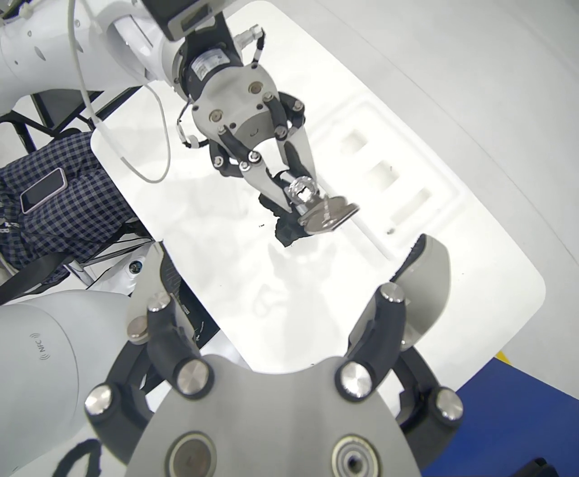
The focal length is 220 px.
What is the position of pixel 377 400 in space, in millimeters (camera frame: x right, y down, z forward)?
(25, 44, 53)

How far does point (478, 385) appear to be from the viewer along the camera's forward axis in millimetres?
434

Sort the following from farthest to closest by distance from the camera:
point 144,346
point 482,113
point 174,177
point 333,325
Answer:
point 482,113
point 174,177
point 333,325
point 144,346

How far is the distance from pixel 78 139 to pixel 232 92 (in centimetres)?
72.6

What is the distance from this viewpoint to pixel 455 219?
0.44m

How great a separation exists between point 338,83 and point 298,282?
1.522 feet

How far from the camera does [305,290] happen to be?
1.501 ft

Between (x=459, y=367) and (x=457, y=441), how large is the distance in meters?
0.14

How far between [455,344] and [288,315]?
36.0cm

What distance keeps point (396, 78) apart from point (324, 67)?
94.0 centimetres

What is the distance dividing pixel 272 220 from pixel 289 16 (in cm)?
145.2

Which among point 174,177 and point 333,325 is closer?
point 333,325

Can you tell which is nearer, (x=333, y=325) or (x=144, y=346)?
(x=144, y=346)

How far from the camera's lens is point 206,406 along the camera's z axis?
2.05 inches

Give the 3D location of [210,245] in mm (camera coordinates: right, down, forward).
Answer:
(-159, 32, 481)

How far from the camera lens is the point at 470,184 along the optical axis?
103.5cm

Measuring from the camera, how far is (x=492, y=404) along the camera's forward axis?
14.95 inches

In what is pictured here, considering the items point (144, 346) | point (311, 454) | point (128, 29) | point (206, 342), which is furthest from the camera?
point (206, 342)

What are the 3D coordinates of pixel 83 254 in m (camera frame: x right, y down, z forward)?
(-0.601, 0.069, 0.629)

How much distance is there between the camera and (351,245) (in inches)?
18.00

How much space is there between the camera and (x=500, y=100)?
1.06 m

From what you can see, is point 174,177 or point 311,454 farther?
point 174,177

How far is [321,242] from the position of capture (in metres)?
0.46
